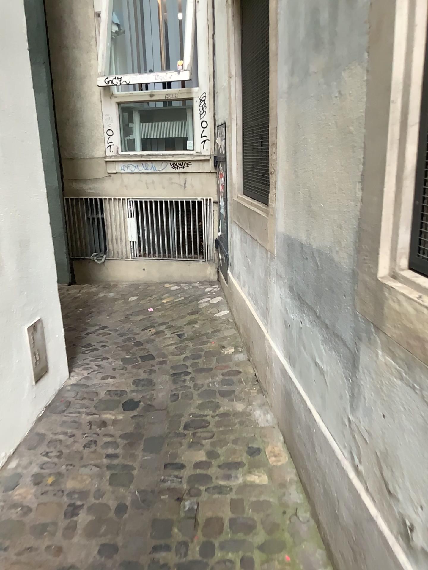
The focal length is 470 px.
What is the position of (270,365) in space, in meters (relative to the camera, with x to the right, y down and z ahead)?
(0.28, 0.42, 2.32)

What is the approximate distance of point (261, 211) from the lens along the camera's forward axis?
262cm

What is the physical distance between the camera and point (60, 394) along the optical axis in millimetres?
2605

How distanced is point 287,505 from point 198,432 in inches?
23.3

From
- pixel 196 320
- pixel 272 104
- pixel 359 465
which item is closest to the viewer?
pixel 359 465

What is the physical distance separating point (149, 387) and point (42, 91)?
316 cm

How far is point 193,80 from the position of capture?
403 centimetres

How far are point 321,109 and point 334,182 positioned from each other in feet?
0.85

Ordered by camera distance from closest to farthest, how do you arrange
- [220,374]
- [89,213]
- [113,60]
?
[220,374] < [113,60] < [89,213]

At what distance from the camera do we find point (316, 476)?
1.68m

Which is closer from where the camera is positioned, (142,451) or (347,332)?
(347,332)

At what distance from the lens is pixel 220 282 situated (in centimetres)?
437

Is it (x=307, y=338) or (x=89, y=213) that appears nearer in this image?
(x=307, y=338)

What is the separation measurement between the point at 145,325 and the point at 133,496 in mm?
1817

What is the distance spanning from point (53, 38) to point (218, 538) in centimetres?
438

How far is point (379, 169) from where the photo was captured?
1105mm

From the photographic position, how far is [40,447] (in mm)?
2168

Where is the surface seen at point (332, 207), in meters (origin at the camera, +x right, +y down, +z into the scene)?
(0.36, -0.22, 1.42)

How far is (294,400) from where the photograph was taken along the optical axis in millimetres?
1961

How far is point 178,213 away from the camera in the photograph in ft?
14.7

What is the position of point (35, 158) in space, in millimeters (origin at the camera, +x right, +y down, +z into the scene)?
(-843, -574, 2250)

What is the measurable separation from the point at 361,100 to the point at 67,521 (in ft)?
5.70

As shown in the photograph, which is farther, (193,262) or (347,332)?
(193,262)
